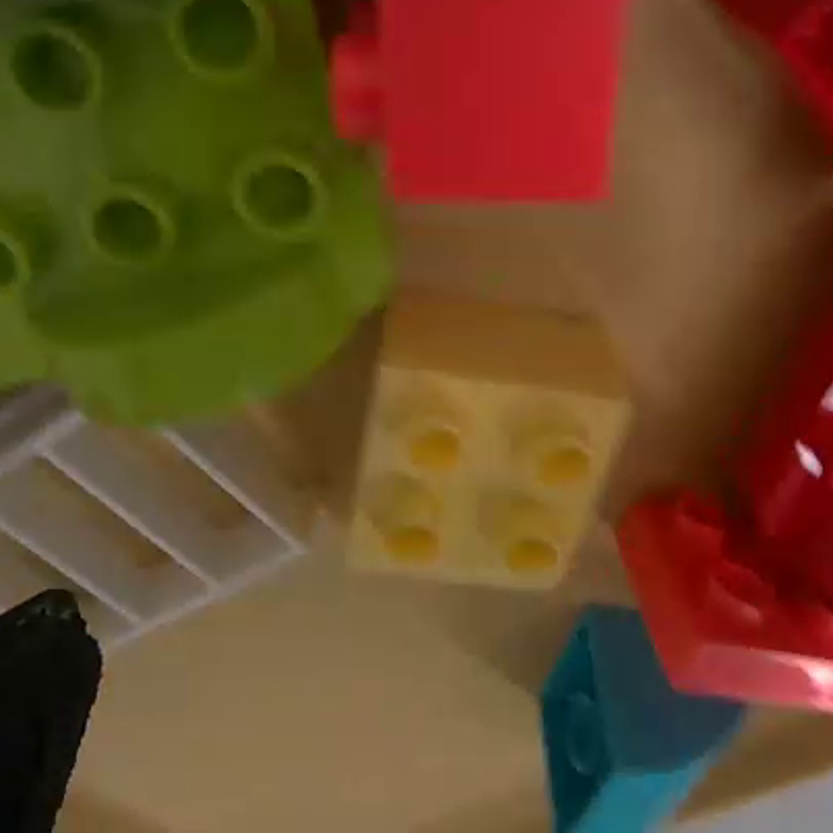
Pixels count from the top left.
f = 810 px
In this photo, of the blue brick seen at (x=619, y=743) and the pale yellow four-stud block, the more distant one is the blue brick.
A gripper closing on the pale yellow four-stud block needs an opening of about 0.032 metres.
